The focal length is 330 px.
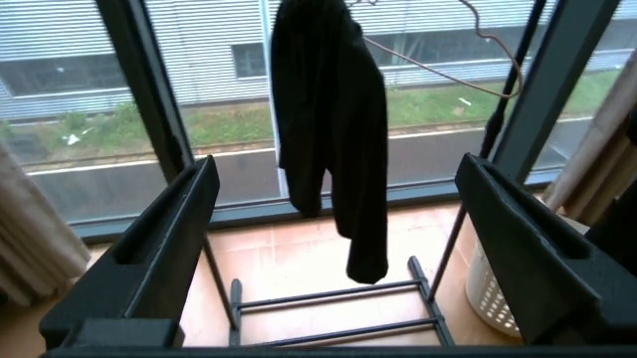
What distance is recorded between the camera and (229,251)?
1.59 m

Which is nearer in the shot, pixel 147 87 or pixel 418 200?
pixel 147 87

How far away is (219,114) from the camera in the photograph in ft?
4.41

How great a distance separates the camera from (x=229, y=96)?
4.278 ft

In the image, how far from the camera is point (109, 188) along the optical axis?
1433 millimetres

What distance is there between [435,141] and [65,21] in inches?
59.71

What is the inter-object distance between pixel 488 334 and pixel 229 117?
1381 mm

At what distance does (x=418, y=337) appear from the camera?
4.213 ft

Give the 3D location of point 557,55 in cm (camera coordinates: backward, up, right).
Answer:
(-132.3, 51.0, 101.3)

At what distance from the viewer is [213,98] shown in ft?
4.26

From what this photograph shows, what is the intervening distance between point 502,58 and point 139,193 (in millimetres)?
1684

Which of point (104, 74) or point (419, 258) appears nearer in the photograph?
point (104, 74)

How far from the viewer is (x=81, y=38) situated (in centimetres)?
103.9

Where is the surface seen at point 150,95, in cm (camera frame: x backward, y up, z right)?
(-108.9, 27.8, -54.9)

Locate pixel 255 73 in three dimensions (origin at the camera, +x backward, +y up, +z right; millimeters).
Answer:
(-1255, 408, -226)

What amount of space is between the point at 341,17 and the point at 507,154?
1491 mm

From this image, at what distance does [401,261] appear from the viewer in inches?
60.71

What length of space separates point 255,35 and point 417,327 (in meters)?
1.30

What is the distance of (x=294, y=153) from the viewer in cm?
82.1

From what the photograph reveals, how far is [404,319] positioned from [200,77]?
1.27 meters

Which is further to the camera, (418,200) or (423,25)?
(418,200)
